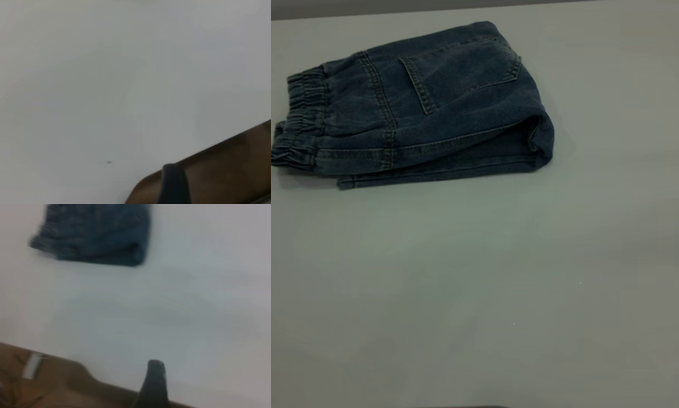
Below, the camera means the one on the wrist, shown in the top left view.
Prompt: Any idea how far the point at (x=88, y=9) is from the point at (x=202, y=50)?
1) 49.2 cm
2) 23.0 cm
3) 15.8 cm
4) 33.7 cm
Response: 3

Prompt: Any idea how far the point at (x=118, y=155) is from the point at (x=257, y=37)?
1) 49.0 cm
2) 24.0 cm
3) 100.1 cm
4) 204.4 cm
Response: 2

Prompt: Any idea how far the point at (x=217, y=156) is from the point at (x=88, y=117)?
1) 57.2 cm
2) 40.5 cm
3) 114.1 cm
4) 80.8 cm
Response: 4

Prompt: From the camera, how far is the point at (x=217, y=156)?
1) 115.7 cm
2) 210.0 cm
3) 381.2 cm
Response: 1

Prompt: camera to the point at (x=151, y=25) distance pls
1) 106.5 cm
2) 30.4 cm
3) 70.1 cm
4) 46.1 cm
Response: 4

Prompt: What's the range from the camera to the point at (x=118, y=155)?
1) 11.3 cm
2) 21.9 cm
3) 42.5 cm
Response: 3

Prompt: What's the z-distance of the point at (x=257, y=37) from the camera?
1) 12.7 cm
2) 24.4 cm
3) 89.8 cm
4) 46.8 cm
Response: 4

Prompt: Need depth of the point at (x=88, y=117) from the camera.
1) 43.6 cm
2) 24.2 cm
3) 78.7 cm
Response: 1

